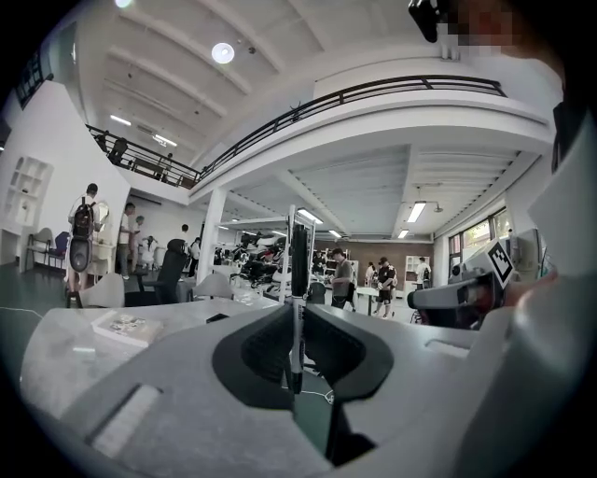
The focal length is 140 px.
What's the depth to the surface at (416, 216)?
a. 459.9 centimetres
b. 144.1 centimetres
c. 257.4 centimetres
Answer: c.
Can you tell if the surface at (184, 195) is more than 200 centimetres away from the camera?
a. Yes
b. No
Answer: a.
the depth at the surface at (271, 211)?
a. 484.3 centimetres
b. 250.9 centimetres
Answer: a.
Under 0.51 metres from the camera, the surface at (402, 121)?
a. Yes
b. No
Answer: b.
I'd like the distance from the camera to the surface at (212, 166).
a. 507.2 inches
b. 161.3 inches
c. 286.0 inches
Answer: b.
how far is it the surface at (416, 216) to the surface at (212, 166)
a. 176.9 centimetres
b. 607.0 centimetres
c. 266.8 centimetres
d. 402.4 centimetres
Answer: b.
